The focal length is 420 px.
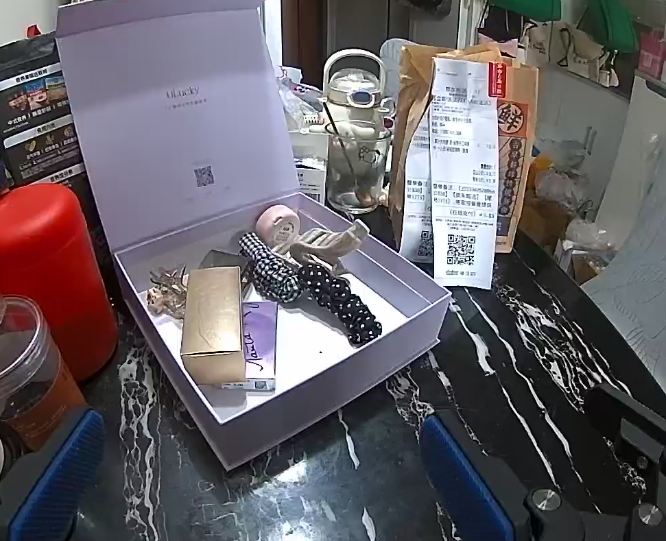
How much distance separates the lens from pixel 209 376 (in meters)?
0.289

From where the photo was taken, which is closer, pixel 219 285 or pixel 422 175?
pixel 219 285

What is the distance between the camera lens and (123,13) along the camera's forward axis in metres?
0.303

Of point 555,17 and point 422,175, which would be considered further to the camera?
point 555,17

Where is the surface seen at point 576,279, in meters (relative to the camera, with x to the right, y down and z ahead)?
(1.035, 0.023, 1.564)

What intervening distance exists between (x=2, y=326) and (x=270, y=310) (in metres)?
0.227

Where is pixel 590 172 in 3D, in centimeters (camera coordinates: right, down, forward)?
(145.3, -54.8, 198.7)

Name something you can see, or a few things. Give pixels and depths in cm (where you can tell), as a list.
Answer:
- canister (48, 275): 24.4 cm
- open box (405, 310)
- carton (212, 323): 30.1 cm
- paper bag (507, 138): 43.1 cm

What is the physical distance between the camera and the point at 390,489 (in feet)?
0.874

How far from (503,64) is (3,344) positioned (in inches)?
19.82

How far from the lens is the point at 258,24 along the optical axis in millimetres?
412

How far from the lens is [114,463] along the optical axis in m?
0.253

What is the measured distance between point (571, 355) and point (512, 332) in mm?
73

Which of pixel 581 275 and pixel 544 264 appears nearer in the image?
pixel 544 264

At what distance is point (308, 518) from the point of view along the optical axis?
24.4 centimetres

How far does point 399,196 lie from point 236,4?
0.281 meters

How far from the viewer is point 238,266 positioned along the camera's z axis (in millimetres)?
360

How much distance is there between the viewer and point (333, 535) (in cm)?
23.5
